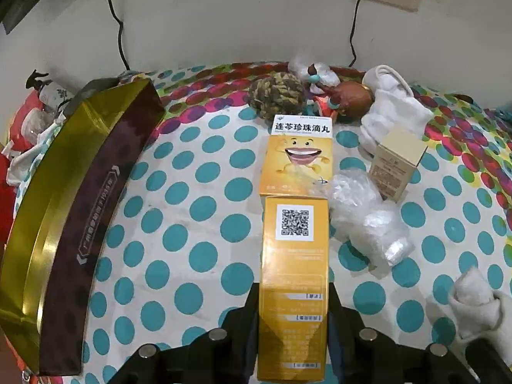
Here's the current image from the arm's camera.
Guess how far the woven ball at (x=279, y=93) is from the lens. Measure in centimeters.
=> 18.9 centimeters
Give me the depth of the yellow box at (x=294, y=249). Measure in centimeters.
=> 10.3 centimeters
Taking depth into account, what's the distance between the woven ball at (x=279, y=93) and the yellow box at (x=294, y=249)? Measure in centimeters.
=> 15.6 centimeters
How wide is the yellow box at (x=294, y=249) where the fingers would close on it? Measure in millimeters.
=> 29 millimeters
